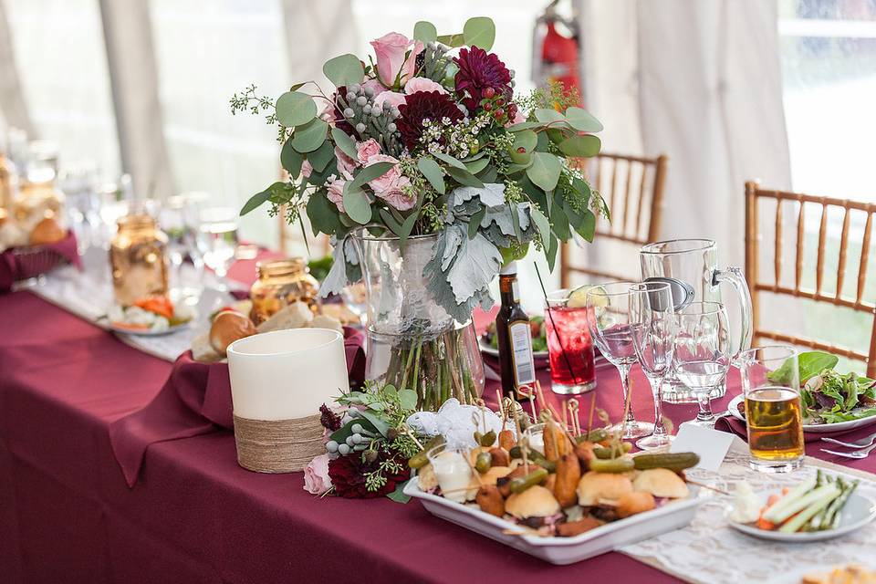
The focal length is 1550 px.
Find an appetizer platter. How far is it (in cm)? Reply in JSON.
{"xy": [555, 487], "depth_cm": 167.4}
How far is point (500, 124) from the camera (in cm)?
192.6
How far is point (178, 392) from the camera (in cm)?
218.5
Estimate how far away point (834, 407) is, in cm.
191.2
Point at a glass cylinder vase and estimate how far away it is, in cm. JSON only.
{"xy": [413, 326], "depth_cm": 199.6}
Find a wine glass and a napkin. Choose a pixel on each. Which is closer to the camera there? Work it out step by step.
Wine glass: pixel (653, 346), depth ≈ 187.6 cm
Napkin: pixel (195, 405), depth ≈ 216.3 cm
Comparison: 187.6 < 216.3
Answer: wine glass
